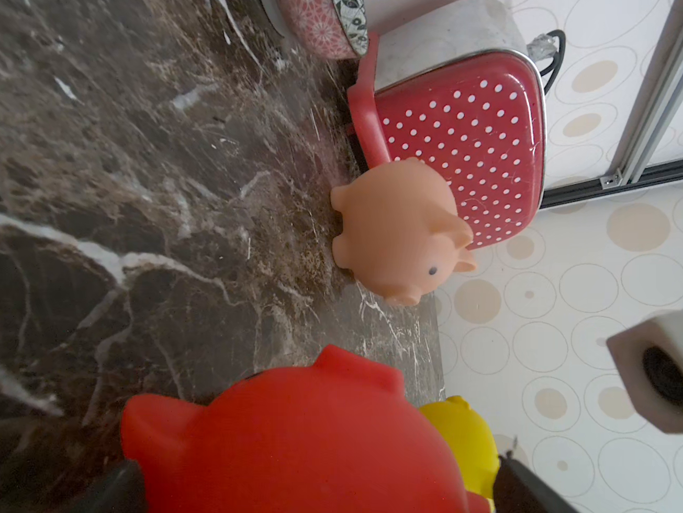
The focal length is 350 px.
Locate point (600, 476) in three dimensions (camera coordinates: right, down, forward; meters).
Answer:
(0.500, 0.402, 0.703)

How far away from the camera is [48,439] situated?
9.1 centimetres

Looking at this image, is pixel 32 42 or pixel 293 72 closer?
pixel 32 42

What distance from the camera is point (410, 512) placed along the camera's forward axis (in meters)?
0.079

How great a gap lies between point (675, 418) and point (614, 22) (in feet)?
1.989

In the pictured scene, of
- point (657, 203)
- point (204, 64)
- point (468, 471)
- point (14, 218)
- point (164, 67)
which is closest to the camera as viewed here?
point (14, 218)

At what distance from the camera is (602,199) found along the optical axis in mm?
865

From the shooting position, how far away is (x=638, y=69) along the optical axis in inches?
23.69

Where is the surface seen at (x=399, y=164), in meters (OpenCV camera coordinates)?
(0.047, -0.072, 0.309)

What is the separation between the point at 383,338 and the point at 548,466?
58.3 centimetres

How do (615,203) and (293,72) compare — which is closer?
(293,72)

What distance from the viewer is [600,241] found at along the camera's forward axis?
839mm

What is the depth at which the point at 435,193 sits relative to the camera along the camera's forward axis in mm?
295

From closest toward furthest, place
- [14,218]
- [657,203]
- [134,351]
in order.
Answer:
[14,218] → [134,351] → [657,203]

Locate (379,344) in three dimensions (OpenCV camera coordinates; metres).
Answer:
(0.041, 0.094, 0.397)

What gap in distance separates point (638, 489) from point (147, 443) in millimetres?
918

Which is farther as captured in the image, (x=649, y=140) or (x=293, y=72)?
(x=649, y=140)

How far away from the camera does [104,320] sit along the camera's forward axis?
0.113m

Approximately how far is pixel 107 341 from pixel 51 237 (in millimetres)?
36

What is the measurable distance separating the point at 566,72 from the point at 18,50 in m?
0.703

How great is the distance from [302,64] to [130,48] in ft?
0.650

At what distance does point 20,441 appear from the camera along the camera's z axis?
0.085m

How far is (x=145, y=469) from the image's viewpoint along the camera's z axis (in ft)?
0.279
